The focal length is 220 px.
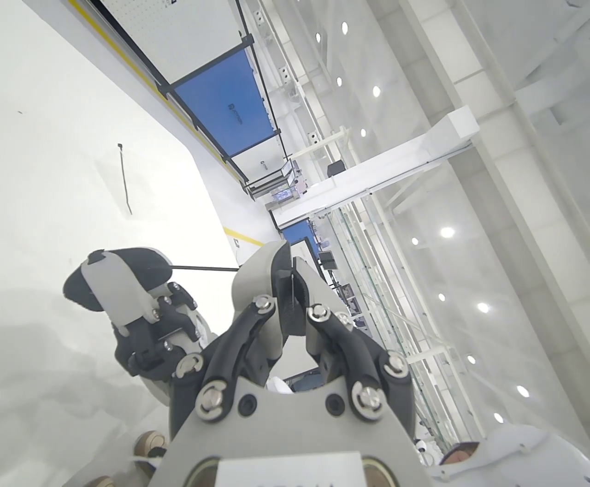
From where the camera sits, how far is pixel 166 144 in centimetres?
51.3

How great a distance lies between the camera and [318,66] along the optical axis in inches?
184.86

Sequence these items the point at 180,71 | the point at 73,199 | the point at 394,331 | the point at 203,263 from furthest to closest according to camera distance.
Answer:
the point at 394,331 → the point at 180,71 → the point at 203,263 → the point at 73,199

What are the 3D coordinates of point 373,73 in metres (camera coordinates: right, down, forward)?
(1.356, -3.076, 3.441)

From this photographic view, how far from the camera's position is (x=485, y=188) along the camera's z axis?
2643 mm

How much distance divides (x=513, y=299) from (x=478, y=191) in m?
1.495

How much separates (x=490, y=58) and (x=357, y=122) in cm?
237.3

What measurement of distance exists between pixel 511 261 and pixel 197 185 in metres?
3.711

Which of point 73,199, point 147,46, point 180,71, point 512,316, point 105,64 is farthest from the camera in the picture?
point 512,316

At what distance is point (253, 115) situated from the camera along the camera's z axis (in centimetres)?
248.9

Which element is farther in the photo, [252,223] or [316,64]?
[316,64]

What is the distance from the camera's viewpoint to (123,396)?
206 millimetres

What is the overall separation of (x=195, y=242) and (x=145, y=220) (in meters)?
0.122

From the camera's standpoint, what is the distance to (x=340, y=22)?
145.84 inches

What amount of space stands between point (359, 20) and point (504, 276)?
451.6 centimetres

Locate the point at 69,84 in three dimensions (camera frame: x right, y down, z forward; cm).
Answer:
(-33.1, -25.7, 29.5)

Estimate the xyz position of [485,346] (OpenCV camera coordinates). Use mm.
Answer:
(3120, 1429, 3291)

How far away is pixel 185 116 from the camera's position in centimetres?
218.5

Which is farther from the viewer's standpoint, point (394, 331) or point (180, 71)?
point (394, 331)

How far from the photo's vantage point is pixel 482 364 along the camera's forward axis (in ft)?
11.338

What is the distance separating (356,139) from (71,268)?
528.8 centimetres

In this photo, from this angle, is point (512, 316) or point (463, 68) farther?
point (512, 316)

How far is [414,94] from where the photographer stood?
9.707 feet
